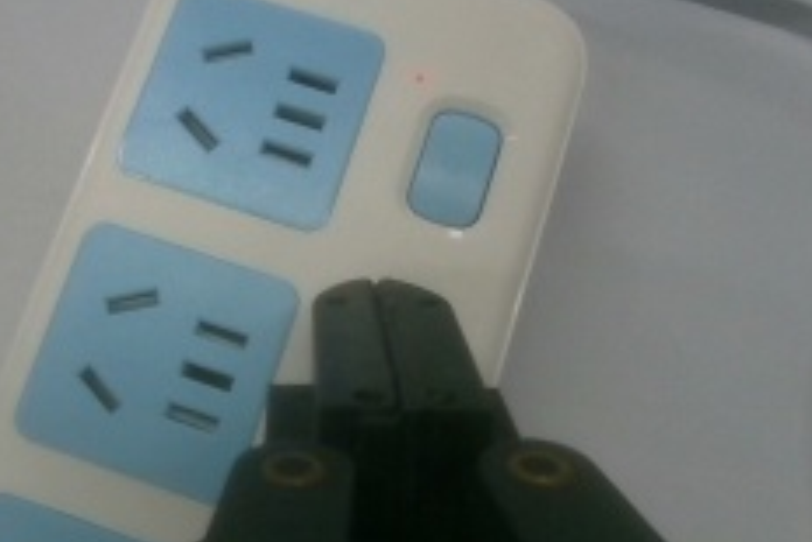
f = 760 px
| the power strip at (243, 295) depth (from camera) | 11 cm. |
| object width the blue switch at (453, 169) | 1 cm. |
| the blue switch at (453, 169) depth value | 12 cm. |
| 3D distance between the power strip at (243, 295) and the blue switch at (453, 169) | 4 cm. |
